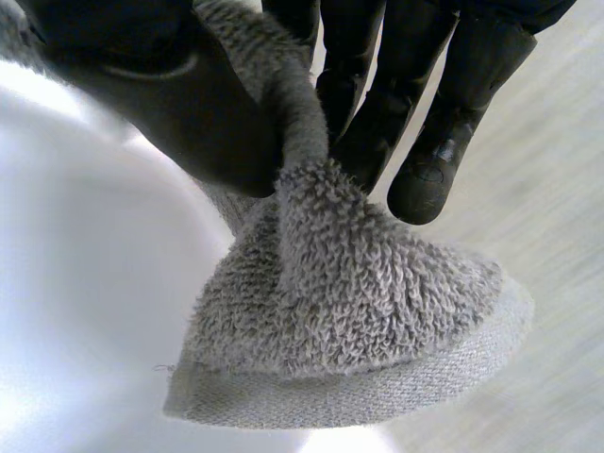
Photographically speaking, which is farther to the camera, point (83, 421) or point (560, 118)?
point (560, 118)

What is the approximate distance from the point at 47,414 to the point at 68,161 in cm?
30.0

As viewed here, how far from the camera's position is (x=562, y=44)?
495mm

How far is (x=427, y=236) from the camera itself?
0.550 metres

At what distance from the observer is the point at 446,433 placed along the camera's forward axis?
517mm

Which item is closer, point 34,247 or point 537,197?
point 34,247

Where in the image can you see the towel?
(349, 321)

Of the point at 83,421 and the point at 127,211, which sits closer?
the point at 83,421

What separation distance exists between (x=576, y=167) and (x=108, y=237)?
585 mm

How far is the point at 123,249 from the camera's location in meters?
0.423

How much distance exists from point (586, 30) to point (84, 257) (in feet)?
2.199

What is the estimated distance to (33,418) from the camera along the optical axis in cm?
26.1

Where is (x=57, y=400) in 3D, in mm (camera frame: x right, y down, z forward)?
(-180, 132, 275)

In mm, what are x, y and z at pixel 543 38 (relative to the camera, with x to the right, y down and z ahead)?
(335, -254, 505)

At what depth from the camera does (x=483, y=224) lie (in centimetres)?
51.9

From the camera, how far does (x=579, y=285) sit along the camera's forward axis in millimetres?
468

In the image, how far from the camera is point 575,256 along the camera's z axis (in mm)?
473

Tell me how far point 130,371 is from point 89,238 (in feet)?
0.500
